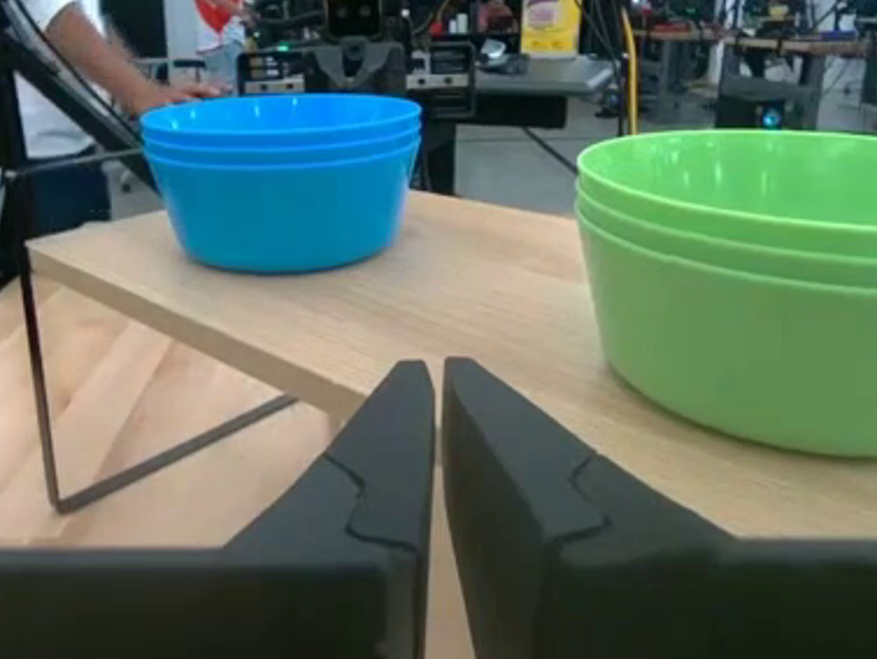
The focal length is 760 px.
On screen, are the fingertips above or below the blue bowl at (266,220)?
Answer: In the image, the fingertips are below the blue bowl at (266,220).
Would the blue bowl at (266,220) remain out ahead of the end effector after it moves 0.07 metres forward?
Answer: yes
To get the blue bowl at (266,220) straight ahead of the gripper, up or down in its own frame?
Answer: Shift down.
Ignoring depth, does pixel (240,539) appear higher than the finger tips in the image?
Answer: No.
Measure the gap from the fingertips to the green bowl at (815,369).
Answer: That's about 10 centimetres.
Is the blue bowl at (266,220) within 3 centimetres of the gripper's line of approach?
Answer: no
